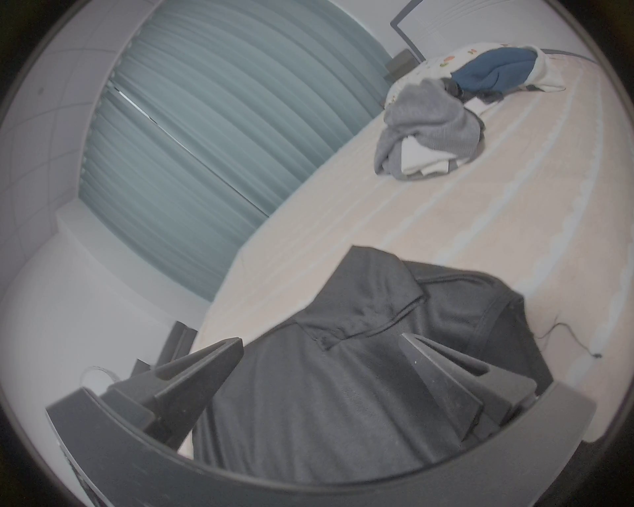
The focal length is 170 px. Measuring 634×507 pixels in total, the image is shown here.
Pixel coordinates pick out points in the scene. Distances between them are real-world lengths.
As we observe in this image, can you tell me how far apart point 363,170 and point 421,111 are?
24.7 centimetres

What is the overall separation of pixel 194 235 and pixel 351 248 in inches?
76.26

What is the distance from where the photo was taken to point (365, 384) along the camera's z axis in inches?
4.96

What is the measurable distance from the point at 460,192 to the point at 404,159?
0.374ft

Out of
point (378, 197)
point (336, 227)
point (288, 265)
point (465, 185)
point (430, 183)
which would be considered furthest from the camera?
point (288, 265)

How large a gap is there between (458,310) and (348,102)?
151.6cm

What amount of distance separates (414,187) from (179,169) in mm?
1799

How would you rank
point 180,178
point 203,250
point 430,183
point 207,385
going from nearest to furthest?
point 207,385 < point 430,183 < point 180,178 < point 203,250

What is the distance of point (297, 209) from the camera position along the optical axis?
2.353ft

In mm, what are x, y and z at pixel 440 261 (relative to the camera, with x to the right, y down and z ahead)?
(122, 8, 147)

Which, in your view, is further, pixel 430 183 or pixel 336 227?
pixel 336 227

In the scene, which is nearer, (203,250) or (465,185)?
(465,185)

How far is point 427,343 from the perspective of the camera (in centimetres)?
7.0

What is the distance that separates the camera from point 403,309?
147 millimetres

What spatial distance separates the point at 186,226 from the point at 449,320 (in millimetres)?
2087

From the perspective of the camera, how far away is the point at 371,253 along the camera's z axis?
215 mm

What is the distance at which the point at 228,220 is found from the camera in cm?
155.4

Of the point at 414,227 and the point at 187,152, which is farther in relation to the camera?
the point at 187,152

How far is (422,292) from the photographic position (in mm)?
140

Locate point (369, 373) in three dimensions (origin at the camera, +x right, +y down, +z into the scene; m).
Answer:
(0.047, 0.108, 0.130)

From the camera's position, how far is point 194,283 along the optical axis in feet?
6.58

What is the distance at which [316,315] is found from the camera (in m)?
0.23

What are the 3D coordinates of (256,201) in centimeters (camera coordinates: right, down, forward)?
(-53.8, -46.3, 144.7)
